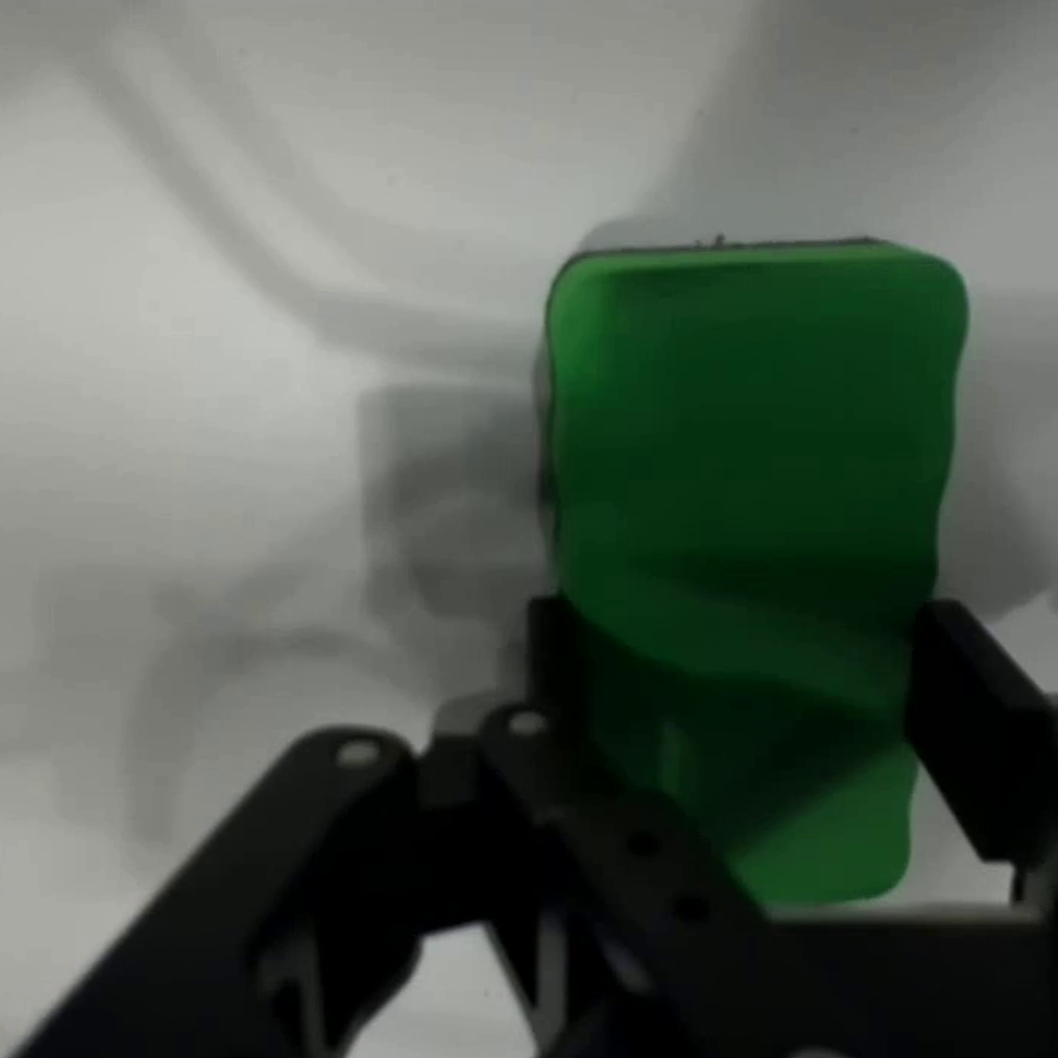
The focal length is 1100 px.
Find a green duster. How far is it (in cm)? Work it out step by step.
Position in the image: (755, 396)
Endpoints: (551, 560), (935, 576)
Apparent span = √((935 - 551)² + (576 - 560)²) = 384 px
Actual span ≈ 5.5 cm
Distance from the camera = focal length · actual span / apparent span = 1100 · 5.5 / 384 = 15.8 cm
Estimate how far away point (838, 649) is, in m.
0.161
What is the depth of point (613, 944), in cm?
8.6
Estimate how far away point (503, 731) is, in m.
0.123
